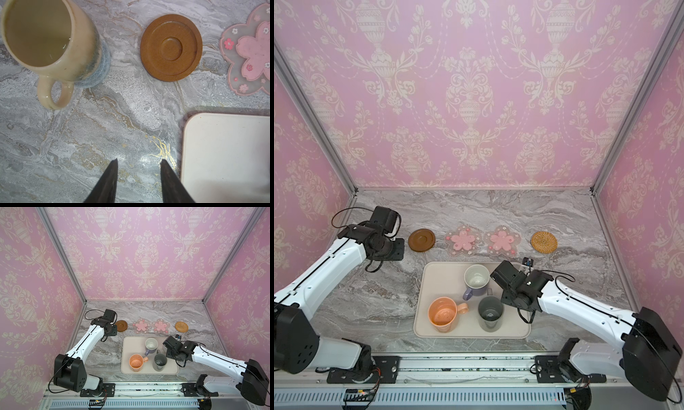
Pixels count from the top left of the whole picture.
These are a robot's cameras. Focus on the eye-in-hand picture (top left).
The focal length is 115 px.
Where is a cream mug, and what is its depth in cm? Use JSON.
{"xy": [37, 33], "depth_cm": 15.7}
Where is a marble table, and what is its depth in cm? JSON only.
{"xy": [83, 127], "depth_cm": 22.7}
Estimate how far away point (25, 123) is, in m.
0.23
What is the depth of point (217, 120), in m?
0.21
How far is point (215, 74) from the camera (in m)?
0.21
